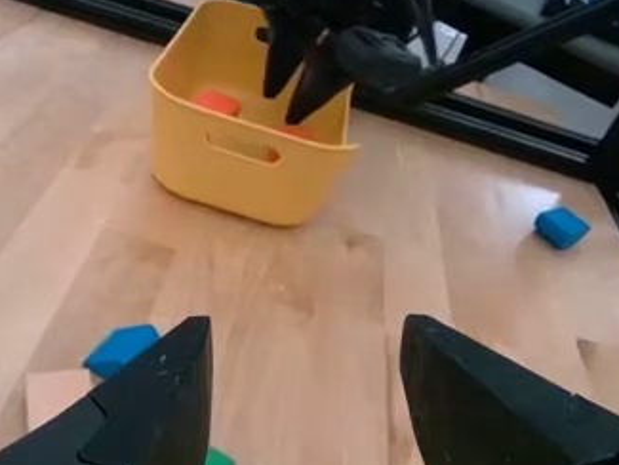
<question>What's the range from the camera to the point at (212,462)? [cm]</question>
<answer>Close to 25.6 cm.</answer>
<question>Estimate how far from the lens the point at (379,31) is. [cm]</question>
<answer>Maybe 39.6 cm.</answer>
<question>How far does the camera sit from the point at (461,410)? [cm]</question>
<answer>Around 8.4 cm.</answer>
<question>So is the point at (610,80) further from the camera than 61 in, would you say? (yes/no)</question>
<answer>no</answer>
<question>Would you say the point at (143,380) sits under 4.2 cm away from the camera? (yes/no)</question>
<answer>no</answer>
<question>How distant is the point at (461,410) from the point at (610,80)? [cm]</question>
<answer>The distance is about 82.0 cm.</answer>
